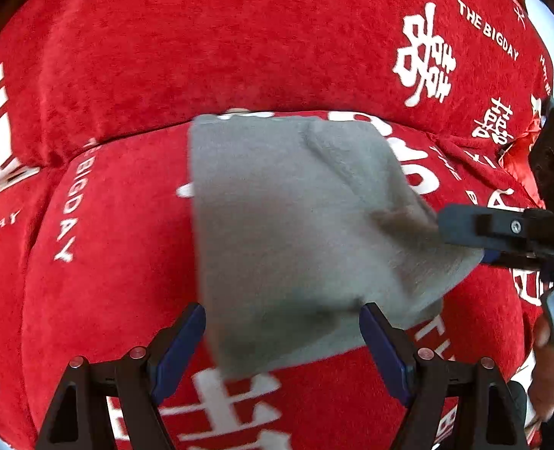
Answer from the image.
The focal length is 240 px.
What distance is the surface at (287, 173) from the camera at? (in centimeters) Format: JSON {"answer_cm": 22.2}
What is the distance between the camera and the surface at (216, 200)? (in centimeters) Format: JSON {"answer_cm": 20.5}
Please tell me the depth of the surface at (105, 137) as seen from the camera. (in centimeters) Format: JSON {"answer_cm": 28.1}
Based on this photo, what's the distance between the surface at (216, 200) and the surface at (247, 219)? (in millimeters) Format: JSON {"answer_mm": 37}
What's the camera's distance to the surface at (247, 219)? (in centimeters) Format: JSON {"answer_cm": 19.4}
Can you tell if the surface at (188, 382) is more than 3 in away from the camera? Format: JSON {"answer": true}
